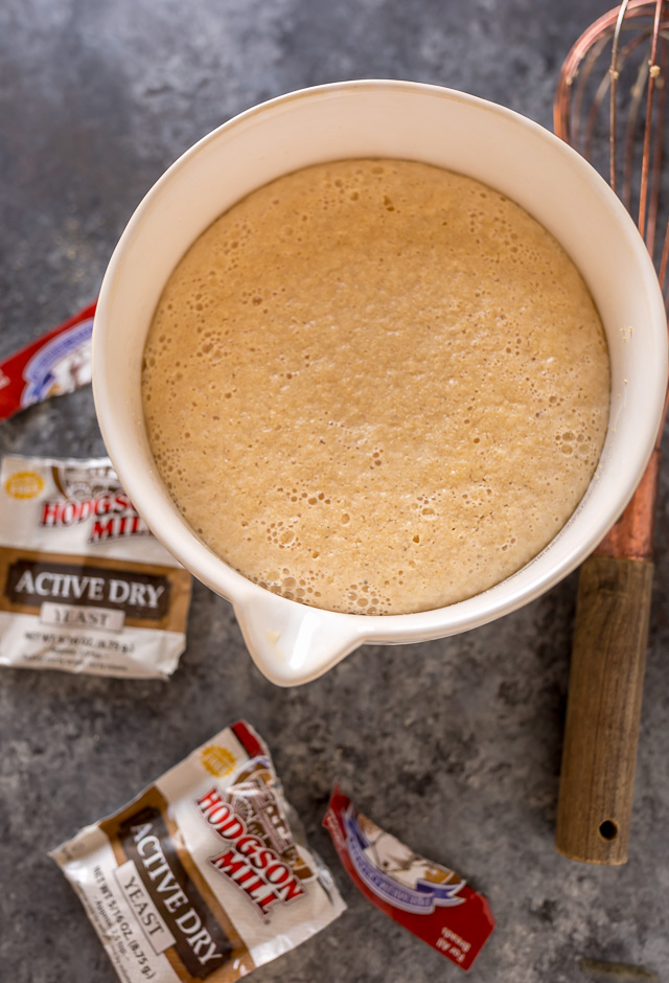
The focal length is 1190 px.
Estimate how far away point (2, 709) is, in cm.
48.2
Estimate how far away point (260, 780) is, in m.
0.468
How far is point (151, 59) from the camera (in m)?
0.507
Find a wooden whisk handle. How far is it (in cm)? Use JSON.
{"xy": [603, 709], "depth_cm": 44.1}
